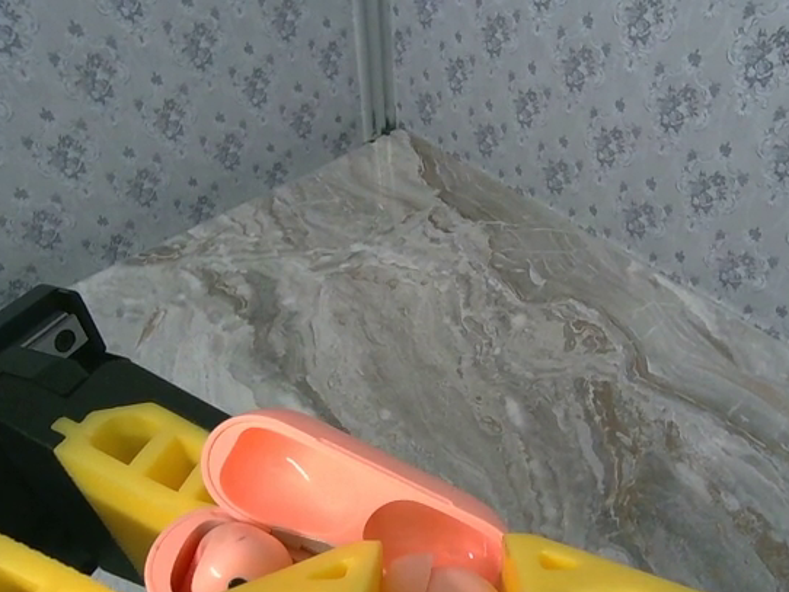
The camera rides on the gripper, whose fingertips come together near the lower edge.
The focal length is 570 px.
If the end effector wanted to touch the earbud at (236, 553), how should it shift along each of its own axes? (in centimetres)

left by 3.3, up by 0.4, back by 0.1

